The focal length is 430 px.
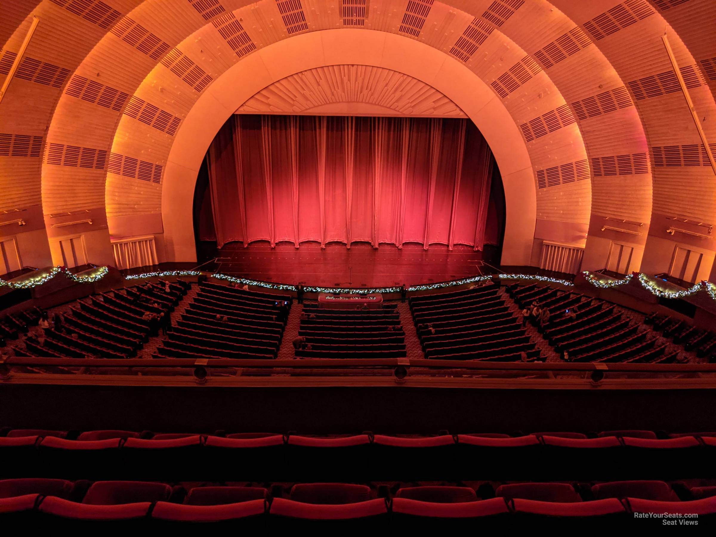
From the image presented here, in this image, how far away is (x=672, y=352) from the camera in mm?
9273

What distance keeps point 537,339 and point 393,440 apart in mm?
8984

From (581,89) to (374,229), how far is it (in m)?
9.64

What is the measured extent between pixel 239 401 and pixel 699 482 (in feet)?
13.4

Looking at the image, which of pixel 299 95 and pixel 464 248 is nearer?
pixel 299 95

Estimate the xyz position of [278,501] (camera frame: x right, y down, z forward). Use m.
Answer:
(-0.52, 1.53, 2.81)

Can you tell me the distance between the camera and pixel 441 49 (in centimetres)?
1479

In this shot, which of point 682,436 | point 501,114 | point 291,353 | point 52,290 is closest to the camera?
point 682,436

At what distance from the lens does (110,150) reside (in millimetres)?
14875

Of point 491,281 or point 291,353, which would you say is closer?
point 291,353

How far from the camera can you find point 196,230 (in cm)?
1755

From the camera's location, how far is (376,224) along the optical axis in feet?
64.5

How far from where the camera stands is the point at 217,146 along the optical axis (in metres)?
18.3

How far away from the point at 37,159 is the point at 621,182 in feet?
60.2

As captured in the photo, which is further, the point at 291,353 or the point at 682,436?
the point at 291,353

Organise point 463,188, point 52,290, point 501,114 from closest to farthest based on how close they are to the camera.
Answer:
point 52,290 → point 501,114 → point 463,188

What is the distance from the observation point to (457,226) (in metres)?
19.9

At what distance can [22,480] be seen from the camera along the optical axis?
3182 mm

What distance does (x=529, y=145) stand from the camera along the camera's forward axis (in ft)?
53.3

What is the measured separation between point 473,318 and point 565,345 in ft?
8.43

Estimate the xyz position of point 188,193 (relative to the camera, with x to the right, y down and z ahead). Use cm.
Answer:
(-676, -301, 1708)

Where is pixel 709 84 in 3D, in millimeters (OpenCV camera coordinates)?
(7923, -4155, 9648)

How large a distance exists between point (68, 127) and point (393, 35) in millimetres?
10972
